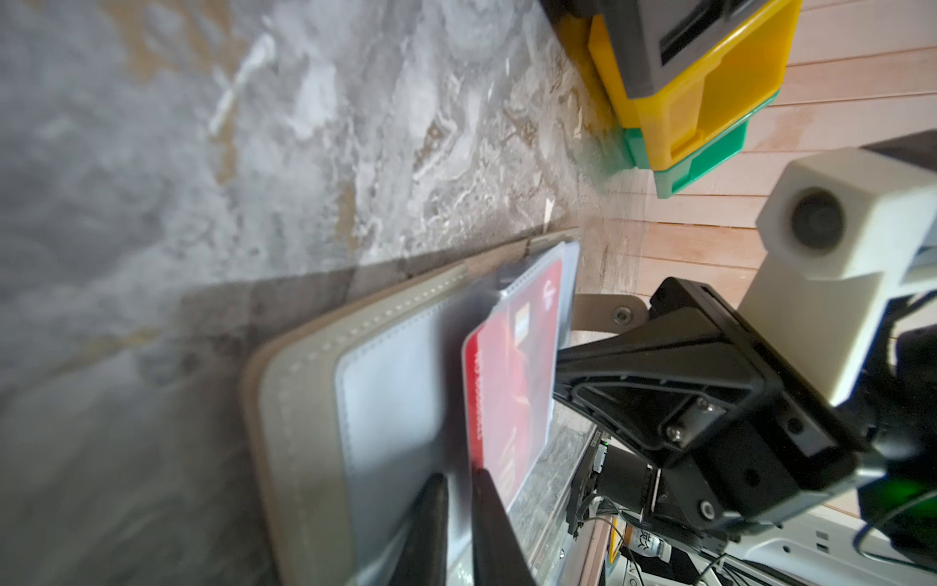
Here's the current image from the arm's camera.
L/R offset to the yellow bin at pixel <733, 78> from the tips in cm?
Right 16 cm.
At what distance from the camera does the yellow bin at pixel <733, 78> appear in cm?
Approximately 19 cm.
